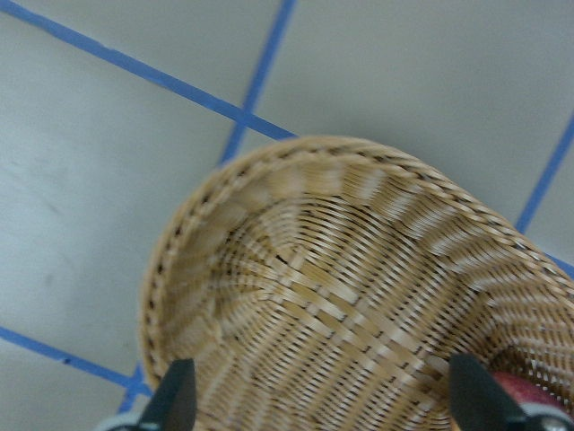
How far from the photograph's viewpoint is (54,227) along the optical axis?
1.055 ft

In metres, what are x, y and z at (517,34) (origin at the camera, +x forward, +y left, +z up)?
(0.311, -0.172, 0.136)

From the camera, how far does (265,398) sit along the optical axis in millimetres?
332

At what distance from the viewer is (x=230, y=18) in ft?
0.987

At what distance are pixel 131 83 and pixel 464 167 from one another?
26.0 cm

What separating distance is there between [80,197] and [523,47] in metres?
0.355

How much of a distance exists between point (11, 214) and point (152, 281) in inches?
5.76

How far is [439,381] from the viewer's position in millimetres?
346

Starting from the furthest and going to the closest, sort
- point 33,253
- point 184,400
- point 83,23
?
point 33,253 > point 83,23 > point 184,400

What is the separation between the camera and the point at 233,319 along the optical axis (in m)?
0.330

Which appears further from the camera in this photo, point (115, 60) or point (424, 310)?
point (424, 310)

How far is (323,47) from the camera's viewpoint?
30.7 cm

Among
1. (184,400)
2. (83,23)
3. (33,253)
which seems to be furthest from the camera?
(33,253)

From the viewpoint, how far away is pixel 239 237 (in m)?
0.318

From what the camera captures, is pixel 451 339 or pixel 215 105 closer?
pixel 215 105

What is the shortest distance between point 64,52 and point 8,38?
40 millimetres

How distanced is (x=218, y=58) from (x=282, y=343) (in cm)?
22.4

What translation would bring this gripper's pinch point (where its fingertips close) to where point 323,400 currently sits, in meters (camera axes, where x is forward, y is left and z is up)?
(0.184, -0.017, -0.095)

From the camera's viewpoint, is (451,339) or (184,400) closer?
(184,400)

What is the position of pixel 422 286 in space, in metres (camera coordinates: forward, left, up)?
(0.333, -0.107, -0.057)

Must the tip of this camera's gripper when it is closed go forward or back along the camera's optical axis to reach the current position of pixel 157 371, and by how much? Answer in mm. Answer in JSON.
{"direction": "forward", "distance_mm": 111}

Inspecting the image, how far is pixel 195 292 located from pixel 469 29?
0.925 ft

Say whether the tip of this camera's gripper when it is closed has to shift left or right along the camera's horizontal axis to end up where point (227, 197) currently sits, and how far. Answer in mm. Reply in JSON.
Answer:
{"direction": "left", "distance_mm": 50}

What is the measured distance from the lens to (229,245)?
0.319 m

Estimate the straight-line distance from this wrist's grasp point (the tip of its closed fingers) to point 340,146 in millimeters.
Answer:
141

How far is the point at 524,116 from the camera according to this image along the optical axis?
1.056ft

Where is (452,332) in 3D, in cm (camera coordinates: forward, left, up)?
(34.3, -13.4, -9.6)
